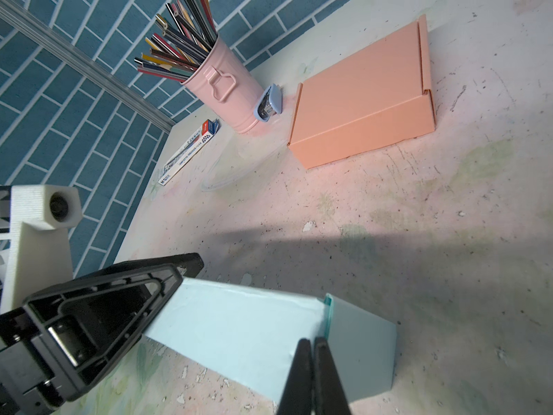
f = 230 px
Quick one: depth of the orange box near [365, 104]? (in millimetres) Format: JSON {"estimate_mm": 226}
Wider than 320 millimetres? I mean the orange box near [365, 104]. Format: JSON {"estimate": false}
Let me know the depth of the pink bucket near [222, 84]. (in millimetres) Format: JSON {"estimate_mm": 370}
